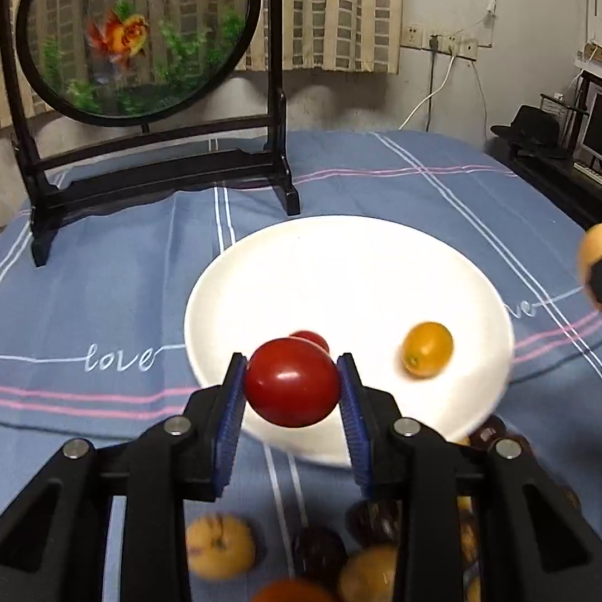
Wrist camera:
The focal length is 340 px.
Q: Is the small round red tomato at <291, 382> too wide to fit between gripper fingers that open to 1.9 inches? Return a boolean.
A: False
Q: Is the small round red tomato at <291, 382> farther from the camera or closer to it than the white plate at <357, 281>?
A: Closer
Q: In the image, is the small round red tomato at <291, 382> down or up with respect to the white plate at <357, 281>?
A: Down
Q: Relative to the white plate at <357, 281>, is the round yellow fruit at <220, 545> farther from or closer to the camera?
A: Closer
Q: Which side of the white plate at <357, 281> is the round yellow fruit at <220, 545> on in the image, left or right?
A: Left
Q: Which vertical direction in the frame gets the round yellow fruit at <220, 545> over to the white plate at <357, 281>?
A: Up
